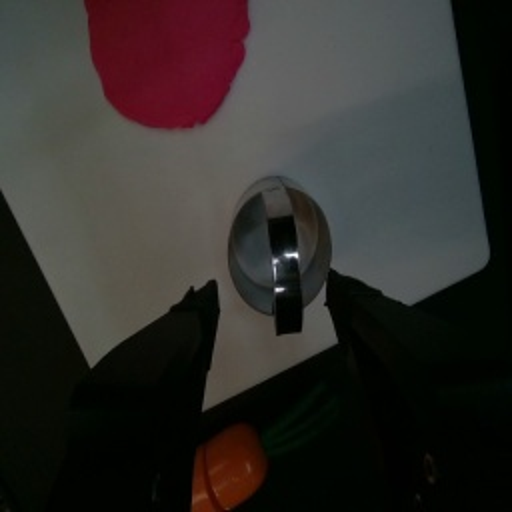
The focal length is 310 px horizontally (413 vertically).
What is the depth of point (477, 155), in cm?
18.7
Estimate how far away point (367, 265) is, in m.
0.197
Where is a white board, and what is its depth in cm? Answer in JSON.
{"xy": [381, 121], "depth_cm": 17.7}
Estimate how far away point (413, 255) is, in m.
0.198
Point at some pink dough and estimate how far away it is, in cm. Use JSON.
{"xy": [171, 61], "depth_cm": 16.2}
